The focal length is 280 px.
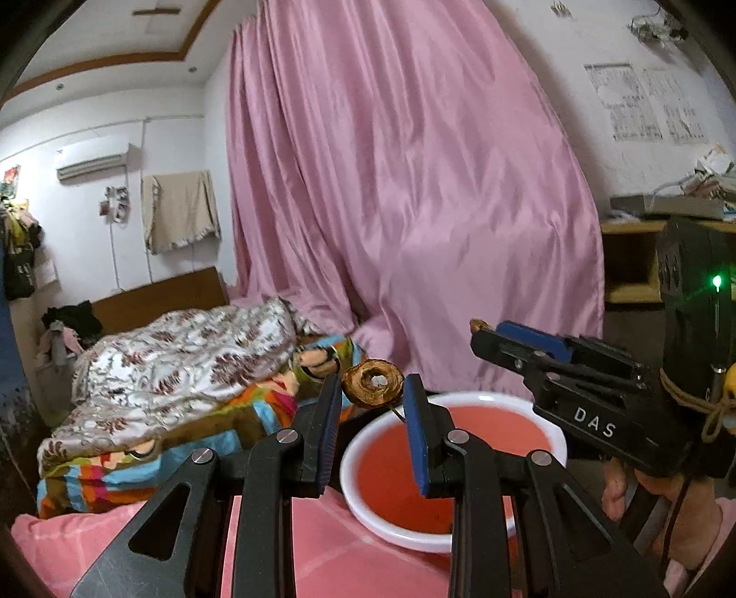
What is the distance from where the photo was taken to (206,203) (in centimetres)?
223.0

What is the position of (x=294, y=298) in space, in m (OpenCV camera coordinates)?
(-0.368, -0.056, 1.356)

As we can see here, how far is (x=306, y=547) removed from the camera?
17.5cm

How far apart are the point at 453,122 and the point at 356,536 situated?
0.86 metres

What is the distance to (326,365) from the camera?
79.3 centimetres

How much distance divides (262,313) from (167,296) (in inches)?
59.71

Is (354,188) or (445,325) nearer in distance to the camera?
(445,325)

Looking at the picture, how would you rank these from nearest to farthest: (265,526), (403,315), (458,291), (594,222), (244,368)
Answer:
1. (265,526)
2. (594,222)
3. (458,291)
4. (403,315)
5. (244,368)

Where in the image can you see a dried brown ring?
(372, 382)

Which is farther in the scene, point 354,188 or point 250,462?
point 354,188

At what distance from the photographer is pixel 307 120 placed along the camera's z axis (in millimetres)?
1193

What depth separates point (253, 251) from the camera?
65.40 inches

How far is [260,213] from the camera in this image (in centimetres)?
151.0

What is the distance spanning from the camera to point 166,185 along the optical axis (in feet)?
6.35

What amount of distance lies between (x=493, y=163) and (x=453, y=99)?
0.26m

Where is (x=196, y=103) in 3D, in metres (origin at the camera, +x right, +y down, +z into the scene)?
(-1.963, -2.348, 2.090)

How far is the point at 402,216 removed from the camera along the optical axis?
73.6cm

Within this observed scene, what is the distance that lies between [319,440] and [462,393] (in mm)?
406
